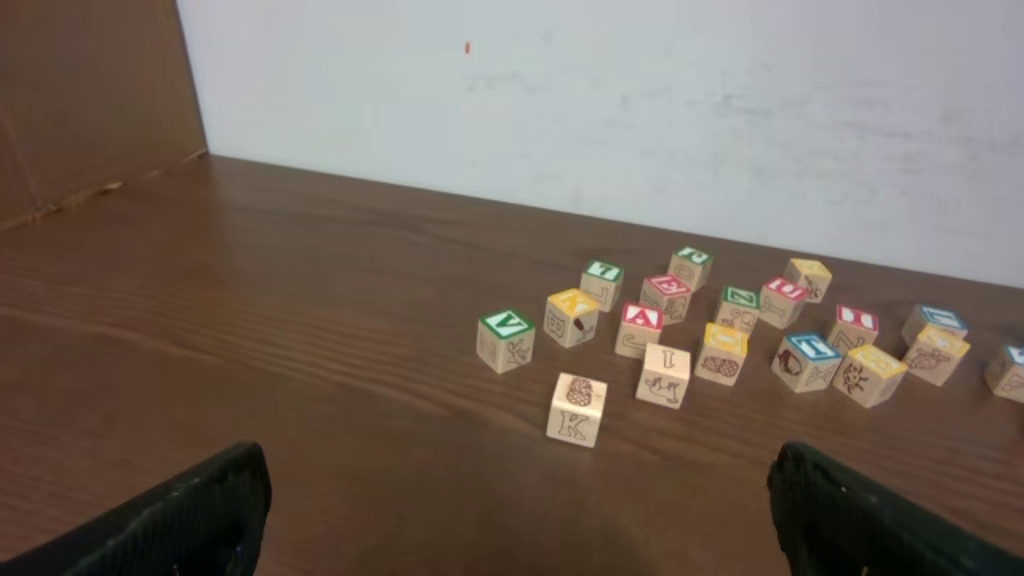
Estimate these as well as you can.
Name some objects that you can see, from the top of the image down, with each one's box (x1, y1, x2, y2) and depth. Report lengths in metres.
wooden alphabet block: [667, 246, 714, 291], 0.475 m
wooden alphabet block: [784, 258, 832, 302], 0.477 m
wooden alphabet block: [579, 259, 624, 312], 0.434 m
wooden alphabet block: [640, 275, 691, 325], 0.422 m
wooden alphabet block: [760, 277, 808, 330], 0.438 m
wooden alphabet block: [714, 285, 760, 334], 0.419 m
wooden alphabet block: [544, 288, 598, 347], 0.385 m
wooden alphabet block: [614, 302, 664, 358], 0.383 m
wooden alphabet block: [827, 304, 880, 355], 0.409 m
wooden alphabet block: [901, 304, 968, 346], 0.433 m
wooden alphabet block: [477, 309, 536, 374], 0.354 m
wooden alphabet block: [693, 323, 749, 386], 0.368 m
wooden alphabet block: [904, 325, 970, 386], 0.393 m
wooden alphabet block: [771, 333, 842, 392], 0.365 m
wooden alphabet block: [635, 344, 691, 410], 0.341 m
wooden alphabet block: [832, 344, 907, 408], 0.363 m
wooden alphabet block: [547, 373, 608, 448], 0.305 m

